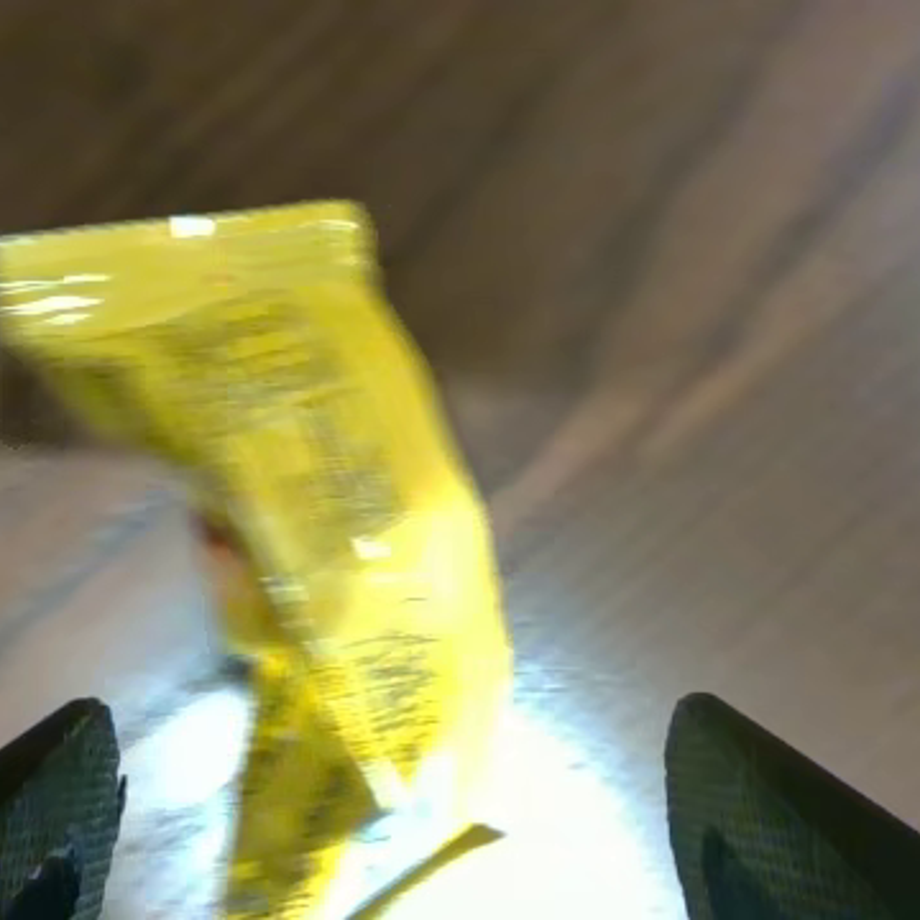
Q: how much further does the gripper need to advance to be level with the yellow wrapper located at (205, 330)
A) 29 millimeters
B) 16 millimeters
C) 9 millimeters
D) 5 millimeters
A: A) 29 millimeters
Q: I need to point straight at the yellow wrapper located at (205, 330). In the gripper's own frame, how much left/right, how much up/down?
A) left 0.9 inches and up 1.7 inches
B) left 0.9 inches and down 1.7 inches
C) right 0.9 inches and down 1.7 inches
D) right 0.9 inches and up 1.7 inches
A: A) left 0.9 inches and up 1.7 inches
